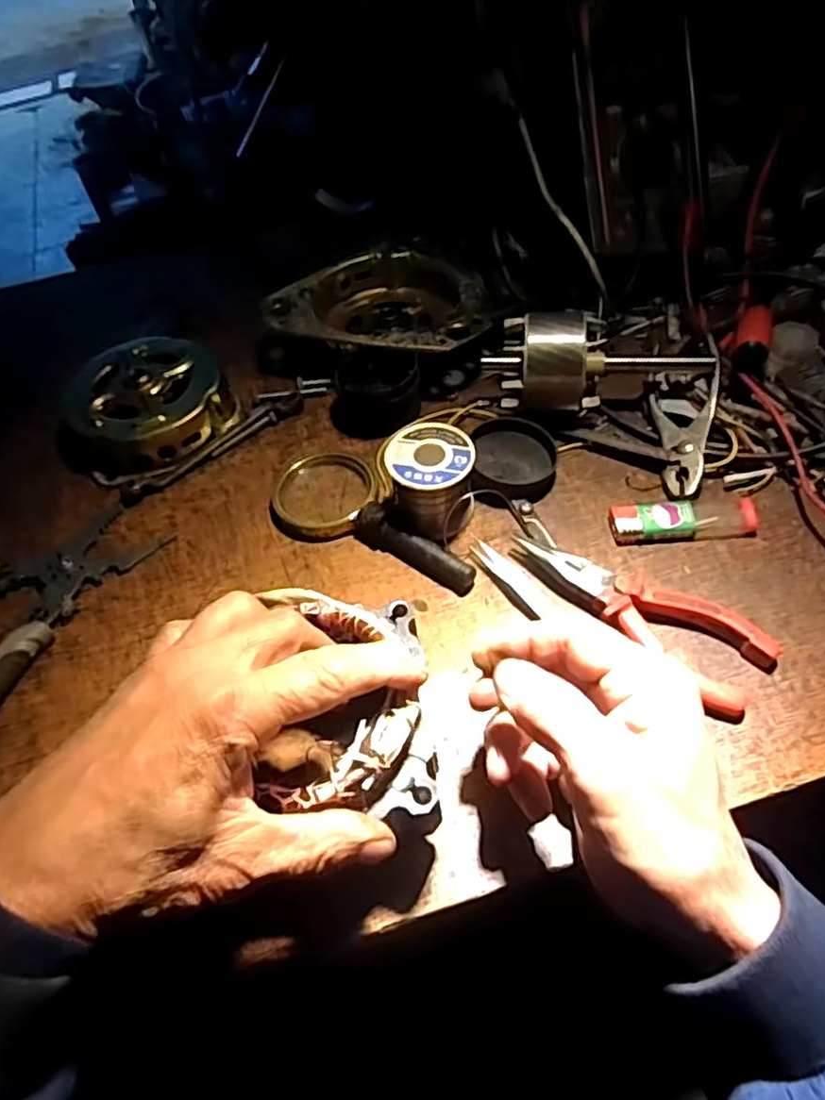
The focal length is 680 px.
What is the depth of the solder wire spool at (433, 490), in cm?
40.8
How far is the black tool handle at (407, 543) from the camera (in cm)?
40.1
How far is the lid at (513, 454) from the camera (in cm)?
43.0
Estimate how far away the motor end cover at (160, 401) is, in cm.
48.3
